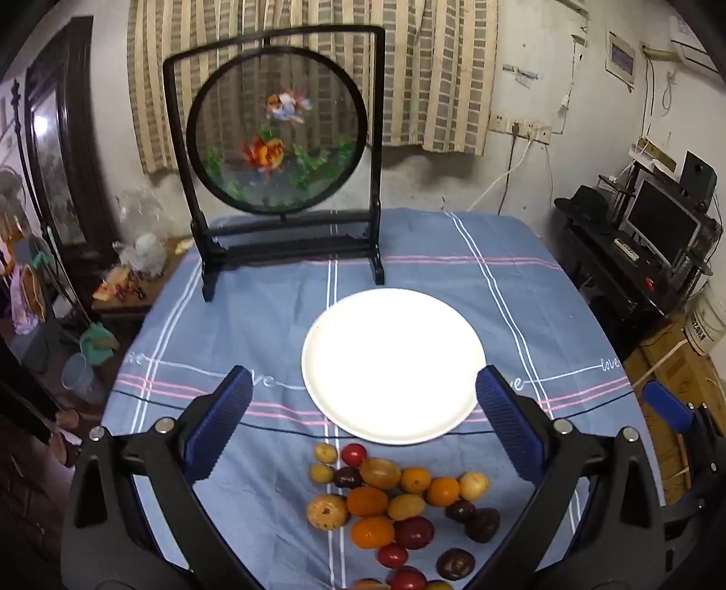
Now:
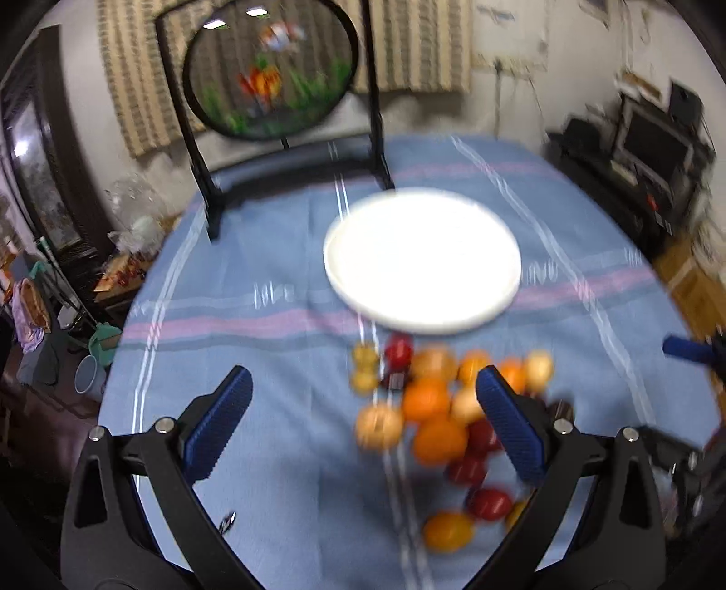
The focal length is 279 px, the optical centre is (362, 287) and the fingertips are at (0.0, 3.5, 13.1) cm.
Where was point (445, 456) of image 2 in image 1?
[377, 543]
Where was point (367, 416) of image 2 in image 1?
[319, 501]
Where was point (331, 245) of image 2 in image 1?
[310, 342]
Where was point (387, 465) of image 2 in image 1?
[330, 541]
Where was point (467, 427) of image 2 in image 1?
[398, 524]
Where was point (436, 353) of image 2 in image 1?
[384, 462]
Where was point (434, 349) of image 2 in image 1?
[384, 458]
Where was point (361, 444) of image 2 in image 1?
[311, 523]
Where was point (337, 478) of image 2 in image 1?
[290, 542]
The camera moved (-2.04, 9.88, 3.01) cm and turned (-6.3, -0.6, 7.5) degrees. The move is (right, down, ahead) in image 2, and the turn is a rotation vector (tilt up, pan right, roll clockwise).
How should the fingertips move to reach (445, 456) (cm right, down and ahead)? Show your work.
Same point in image 1: (377, 543)
Lens distortion: large, but it has little effect on this depth
Corrected for the turn = (377, 543) rotated by (6.3, 0.6, -7.5) degrees = (407, 488)
Shift in x = 407 - 445 = -38 px
Pixels from centre = 407 - 362 = 45 px
Depth = (focal length * move right - pixels from centre * move ahead) / shift = (279 * (-2.04) - 45 * 3.01) / (-38) = (-569.16 - 135.45) / (-38) = -704.61 / (-38) = 18.5 cm
Right of the camera ~ 6.6 cm
Down from the camera ~ 13.4 cm
From the fingertips = (right, down, depth) - fingertips = (6.6, 13.4, 18.5) - (0.0, 3.5, 13.1) = (6.6, 9.9, 5.4) cm
Would closing now pinch that exact spot? no
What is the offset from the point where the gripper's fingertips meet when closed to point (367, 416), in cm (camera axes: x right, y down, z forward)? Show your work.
Same point in image 1: (319, 501)
Lens distortion: too large to triangulate
Estimated depth ~ 22.3 cm
Right of the camera ~ 0.4 cm
Down from the camera ~ 11.2 cm
From the fingertips = (right, down, depth) - fingertips = (0.4, 11.2, 22.3) - (0.0, 3.5, 13.1) = (0.4, 7.7, 9.2) cm
Would closing now pinch that exact spot? no
